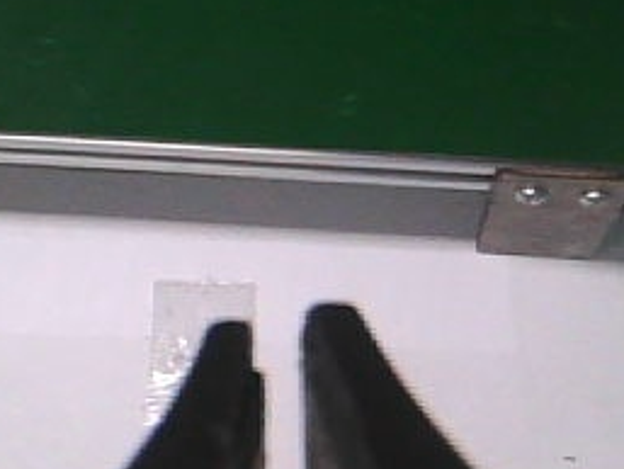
Input: How far into the scene is the spot at pixel (93, 290), counting from the camera, in cm? Tell me briefly.
Output: Close to 36.2 centimetres.
Input: Which one is more distant from the lens: the spot at pixel (319, 190) or the spot at pixel (258, 382)? Tell me briefly.
Output: The spot at pixel (319, 190) is the farther one.
Input: How far away does the spot at pixel (15, 365) sit from the point where this was shot, in cm? Tell me briefly.
Output: I'd estimate 35.6 centimetres.
Input: The spot at pixel (15, 365) from the spot at pixel (416, 125), distance, in cm? Tell me briefly.
Output: They're about 14.2 centimetres apart.
Input: If you measured straight from the spot at pixel (477, 307) to the spot at pixel (210, 98) with a ruler, what would you get, in cm? Tell me briefly.
Output: Around 10.8 centimetres.
Input: Compute the depth of the spot at pixel (416, 125) in camera coordinates. (in cm) Tell me briefly.
Output: 29.9 centimetres from the camera.
Input: the spot at pixel (210, 98) or the spot at pixel (477, 307) nearer to camera
Tell me briefly.
Output: That would be the spot at pixel (210, 98).
Input: Calculate the distance from the spot at pixel (93, 290) to the spot at pixel (319, 190). (in cm) Tell me briefly.
Output: Around 7.4 centimetres, point to point.
